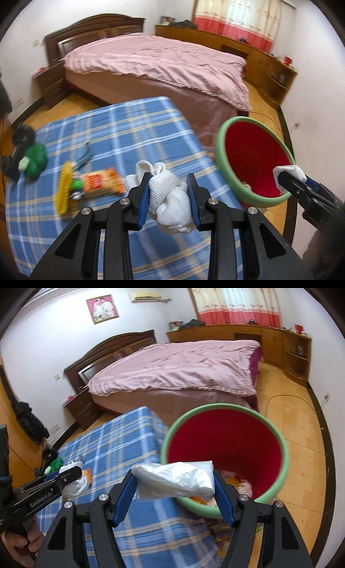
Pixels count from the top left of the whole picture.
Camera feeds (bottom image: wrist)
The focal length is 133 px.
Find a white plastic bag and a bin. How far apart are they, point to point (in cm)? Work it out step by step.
White plastic bag: pixel (175, 479), depth ≈ 10.1 cm
Bin: pixel (170, 430), depth ≈ 28.2 cm
Offset across the image ≈ 5.0 cm
Depth offset = 28.2 - 10.1 = 18.1 cm
Distance = sqrt(offset across the image^2 + depth offset^2) = sqrt(5.0^2 + 18.1^2) = 18.8 cm
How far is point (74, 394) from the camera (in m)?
1.588
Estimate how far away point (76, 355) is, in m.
1.402
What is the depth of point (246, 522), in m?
0.053
